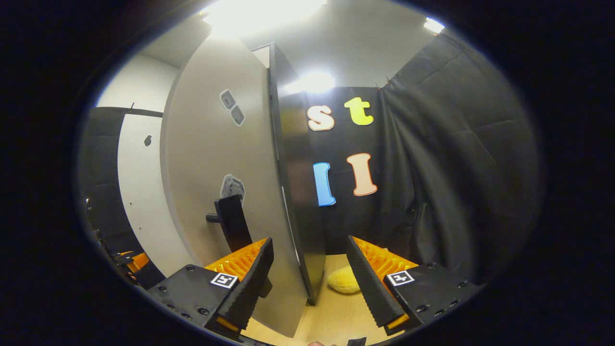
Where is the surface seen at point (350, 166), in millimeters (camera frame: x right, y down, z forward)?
(278, -73, 974)

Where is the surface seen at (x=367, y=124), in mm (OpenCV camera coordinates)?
(438, -439, 1010)

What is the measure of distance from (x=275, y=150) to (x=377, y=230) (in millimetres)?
1016

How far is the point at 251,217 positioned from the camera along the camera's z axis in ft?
0.66

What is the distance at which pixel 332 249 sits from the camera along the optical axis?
93.4 centimetres

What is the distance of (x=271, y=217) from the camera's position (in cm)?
25.6

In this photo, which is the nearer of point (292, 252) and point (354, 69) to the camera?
point (292, 252)

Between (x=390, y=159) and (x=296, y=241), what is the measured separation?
93.9 centimetres

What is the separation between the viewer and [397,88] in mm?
799

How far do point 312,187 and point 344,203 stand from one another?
0.53 meters

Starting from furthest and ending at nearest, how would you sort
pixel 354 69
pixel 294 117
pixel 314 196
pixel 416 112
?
pixel 354 69, pixel 416 112, pixel 314 196, pixel 294 117

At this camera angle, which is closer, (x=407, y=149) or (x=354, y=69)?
(x=407, y=149)

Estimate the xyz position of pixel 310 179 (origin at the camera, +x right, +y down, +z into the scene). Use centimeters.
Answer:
(0.6, 1.1, 48.5)

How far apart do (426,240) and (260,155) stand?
100.3 cm

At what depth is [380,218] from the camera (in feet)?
3.19

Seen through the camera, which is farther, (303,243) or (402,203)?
(402,203)

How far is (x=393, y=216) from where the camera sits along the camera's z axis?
0.91 meters

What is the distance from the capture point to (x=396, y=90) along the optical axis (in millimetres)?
817

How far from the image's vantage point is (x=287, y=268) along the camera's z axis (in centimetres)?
27.0

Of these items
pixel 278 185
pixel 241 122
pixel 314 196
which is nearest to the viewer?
pixel 241 122

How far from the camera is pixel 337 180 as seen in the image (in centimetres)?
96.4

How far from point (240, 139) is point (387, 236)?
1.14 m

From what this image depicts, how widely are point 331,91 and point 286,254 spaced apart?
49.82 inches
